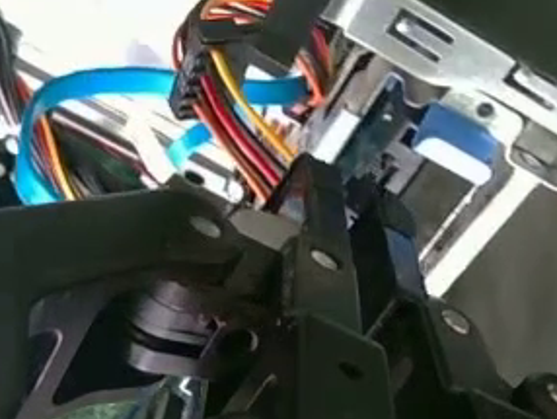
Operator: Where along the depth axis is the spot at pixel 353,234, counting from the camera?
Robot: 15.6 cm
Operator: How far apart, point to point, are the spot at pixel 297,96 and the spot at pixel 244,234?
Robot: 10.8 cm
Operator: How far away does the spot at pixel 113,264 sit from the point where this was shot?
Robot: 9.8 cm
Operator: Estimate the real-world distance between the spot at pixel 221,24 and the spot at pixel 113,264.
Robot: 8.6 cm
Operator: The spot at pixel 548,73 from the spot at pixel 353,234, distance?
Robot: 4.8 cm
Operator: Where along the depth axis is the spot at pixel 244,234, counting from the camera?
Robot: 11.9 cm
